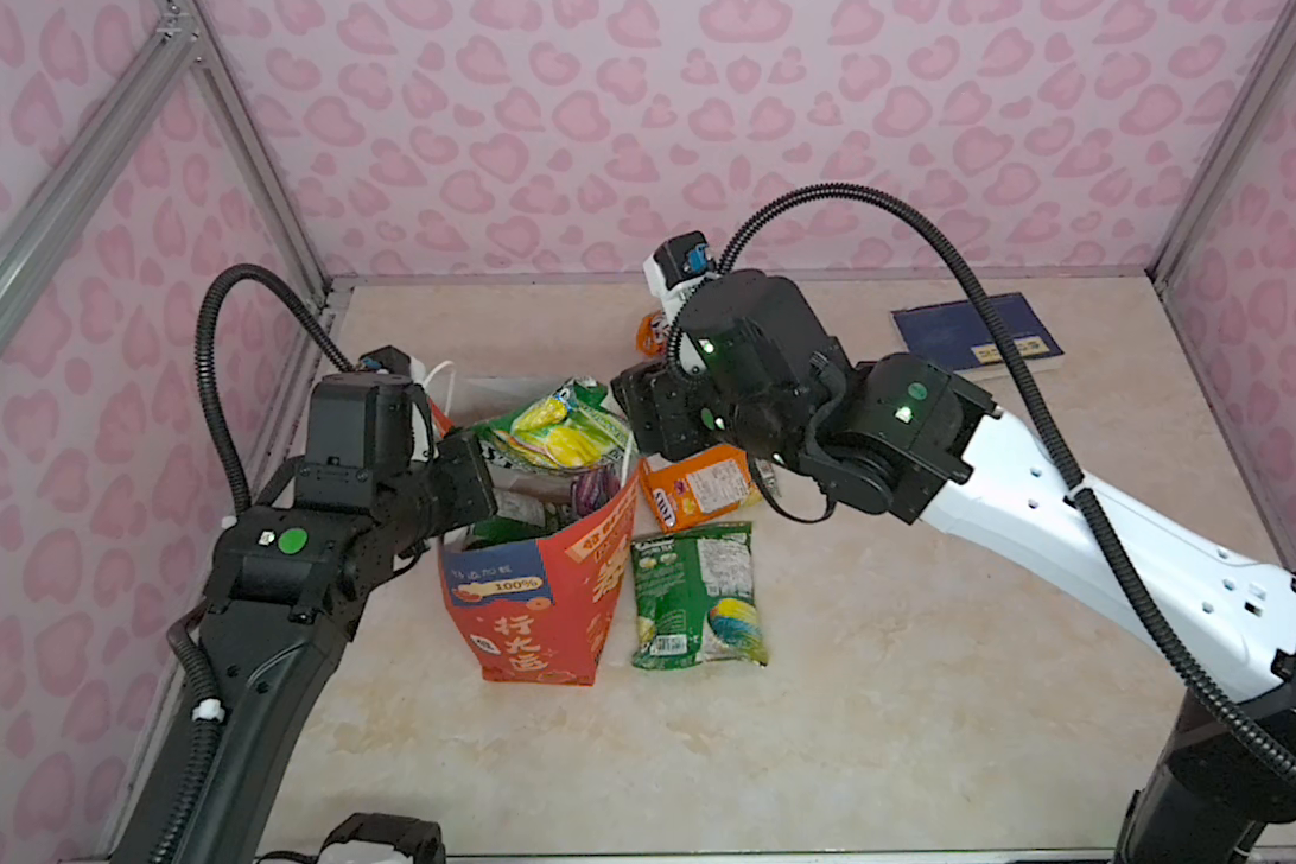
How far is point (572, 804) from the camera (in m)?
0.812
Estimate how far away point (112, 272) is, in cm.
85.8
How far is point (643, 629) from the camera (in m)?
0.902
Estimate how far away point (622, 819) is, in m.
0.805
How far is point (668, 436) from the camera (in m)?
0.602
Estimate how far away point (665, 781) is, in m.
0.820
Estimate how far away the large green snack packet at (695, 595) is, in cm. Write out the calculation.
True size ≈ 14.0 cm
Edge pixels: (691, 527), (699, 663)
Size in the image = √((699 − 691)² + (663 − 527)²) = 136 px
Focal length ≈ 890 px
Depth = focal length × true size / size in the image = 890 × 14.0 / 136 = 91.6 cm
